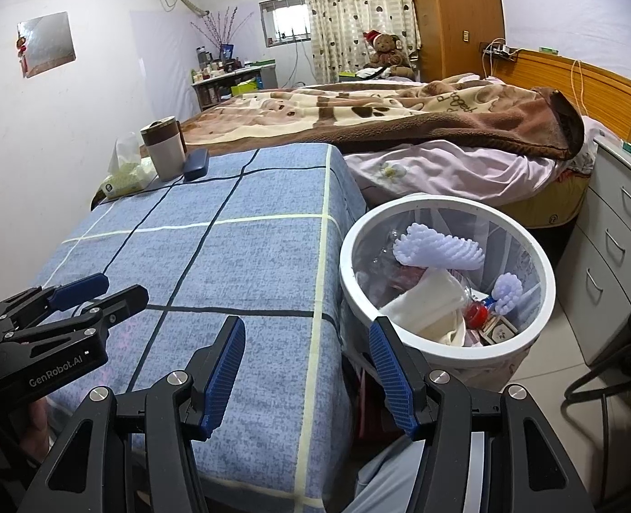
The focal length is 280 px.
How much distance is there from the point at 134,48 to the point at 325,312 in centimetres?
230.5

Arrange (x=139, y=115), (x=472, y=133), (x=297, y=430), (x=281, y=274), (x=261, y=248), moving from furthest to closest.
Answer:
(x=139, y=115), (x=472, y=133), (x=261, y=248), (x=281, y=274), (x=297, y=430)

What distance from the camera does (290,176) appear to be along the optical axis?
0.454m

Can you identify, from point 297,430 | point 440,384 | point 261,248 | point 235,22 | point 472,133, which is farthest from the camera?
point 235,22

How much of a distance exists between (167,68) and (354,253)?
247.9 cm

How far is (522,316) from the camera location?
0.249 metres

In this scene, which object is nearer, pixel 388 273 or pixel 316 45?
pixel 388 273

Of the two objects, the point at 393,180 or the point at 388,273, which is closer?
the point at 388,273

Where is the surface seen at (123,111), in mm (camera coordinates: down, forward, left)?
(-983, 1372, 1285)

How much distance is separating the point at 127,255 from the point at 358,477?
42.8 cm

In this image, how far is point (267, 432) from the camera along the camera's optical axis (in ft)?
0.542

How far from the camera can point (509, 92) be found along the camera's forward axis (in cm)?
69.6

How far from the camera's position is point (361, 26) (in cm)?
194.8

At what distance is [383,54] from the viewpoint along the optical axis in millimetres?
2052

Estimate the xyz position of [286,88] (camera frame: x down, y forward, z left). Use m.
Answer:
(-1.053, 1.535, 0.175)

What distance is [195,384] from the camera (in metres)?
0.073

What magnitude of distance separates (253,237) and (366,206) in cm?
37.0

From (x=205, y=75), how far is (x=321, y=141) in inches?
91.90

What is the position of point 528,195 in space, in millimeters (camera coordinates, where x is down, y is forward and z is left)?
(-160, 573, -570)

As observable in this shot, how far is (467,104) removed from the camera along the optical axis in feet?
2.695

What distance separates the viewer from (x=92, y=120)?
3.718 ft

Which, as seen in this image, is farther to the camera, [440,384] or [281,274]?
[281,274]

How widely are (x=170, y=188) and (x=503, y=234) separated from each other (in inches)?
23.40
